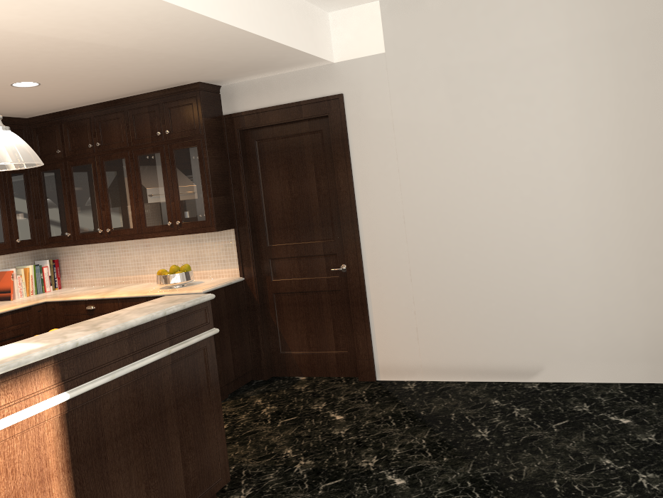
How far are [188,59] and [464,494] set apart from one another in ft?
10.6

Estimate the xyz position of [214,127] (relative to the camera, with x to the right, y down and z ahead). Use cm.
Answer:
(-100, -103, 532)

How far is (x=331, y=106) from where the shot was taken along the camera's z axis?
16.5ft

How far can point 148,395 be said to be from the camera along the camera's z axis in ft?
9.59

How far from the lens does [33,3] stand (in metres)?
2.87

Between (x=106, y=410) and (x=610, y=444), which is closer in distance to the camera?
(x=106, y=410)

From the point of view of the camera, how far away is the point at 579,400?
4211 mm

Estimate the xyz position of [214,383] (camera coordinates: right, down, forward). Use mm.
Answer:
(-612, 700, 3374)

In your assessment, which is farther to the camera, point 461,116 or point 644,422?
point 461,116

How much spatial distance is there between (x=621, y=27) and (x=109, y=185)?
14.3 ft

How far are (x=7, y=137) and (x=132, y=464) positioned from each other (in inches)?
58.0

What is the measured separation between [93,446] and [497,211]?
10.3 feet

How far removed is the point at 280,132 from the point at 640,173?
282cm

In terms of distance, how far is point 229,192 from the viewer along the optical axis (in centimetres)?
547

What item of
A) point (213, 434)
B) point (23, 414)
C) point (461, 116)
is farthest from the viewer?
point (461, 116)

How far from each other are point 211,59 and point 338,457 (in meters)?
2.78

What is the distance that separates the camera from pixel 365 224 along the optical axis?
5.05 m

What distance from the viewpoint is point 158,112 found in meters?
5.35

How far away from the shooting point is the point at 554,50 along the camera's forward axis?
14.1 feet

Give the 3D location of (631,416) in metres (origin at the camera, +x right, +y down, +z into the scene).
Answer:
(1.81, 1.01, 3.86)

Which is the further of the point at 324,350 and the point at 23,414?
the point at 324,350

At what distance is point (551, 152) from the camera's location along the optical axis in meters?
4.41

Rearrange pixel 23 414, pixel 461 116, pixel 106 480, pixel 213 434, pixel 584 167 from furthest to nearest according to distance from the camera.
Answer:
pixel 461 116 → pixel 584 167 → pixel 213 434 → pixel 106 480 → pixel 23 414
